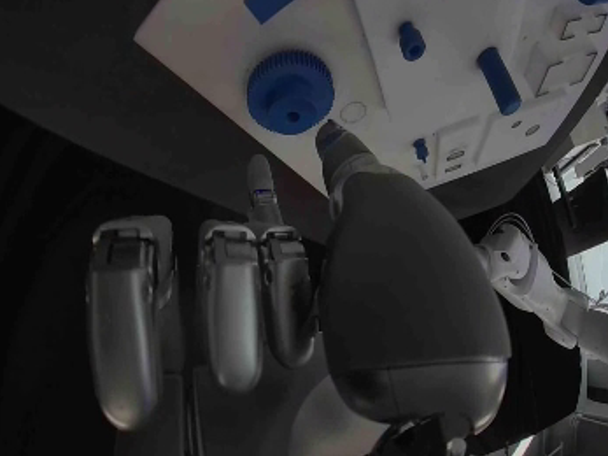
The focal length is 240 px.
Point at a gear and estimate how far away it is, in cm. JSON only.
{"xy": [289, 90], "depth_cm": 13.9}
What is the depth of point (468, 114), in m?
0.211
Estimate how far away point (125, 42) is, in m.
0.105
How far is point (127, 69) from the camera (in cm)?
12.1
